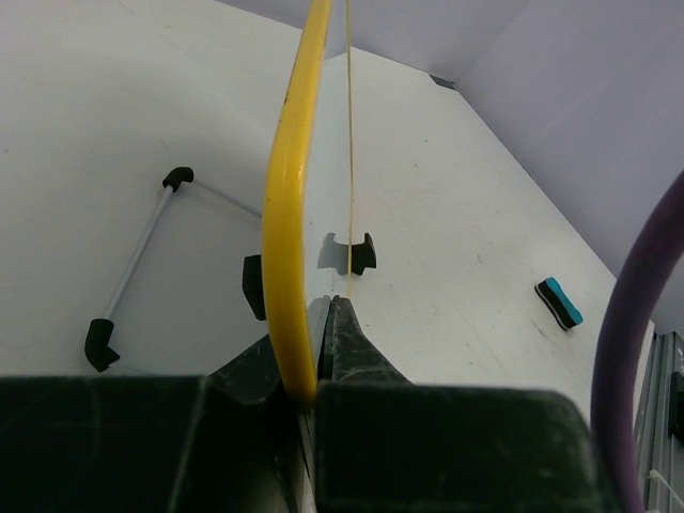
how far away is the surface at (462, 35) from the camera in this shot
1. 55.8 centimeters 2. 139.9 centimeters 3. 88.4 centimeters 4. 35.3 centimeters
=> 3. 88.4 centimeters
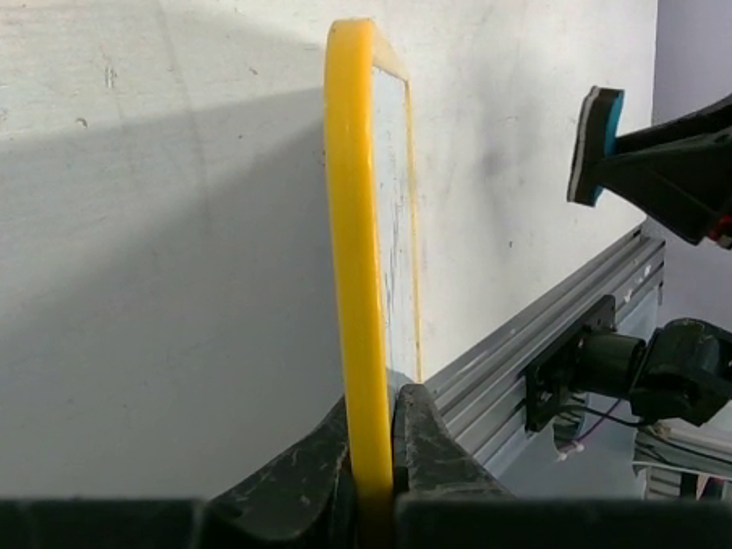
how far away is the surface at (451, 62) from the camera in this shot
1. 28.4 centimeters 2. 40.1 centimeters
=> 2. 40.1 centimeters
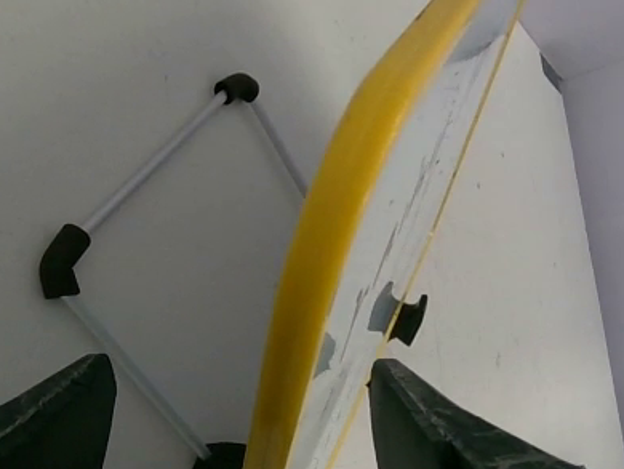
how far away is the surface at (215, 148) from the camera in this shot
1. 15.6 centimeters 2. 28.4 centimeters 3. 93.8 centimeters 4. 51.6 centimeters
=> 2. 28.4 centimeters
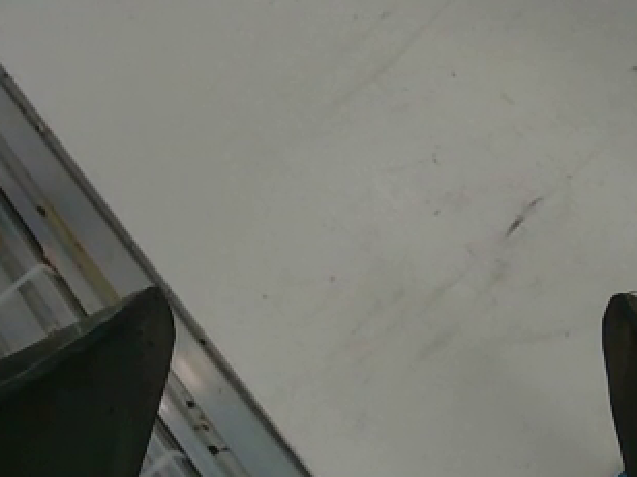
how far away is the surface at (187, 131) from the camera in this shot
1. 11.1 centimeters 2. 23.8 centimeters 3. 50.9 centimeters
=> 3. 50.9 centimeters
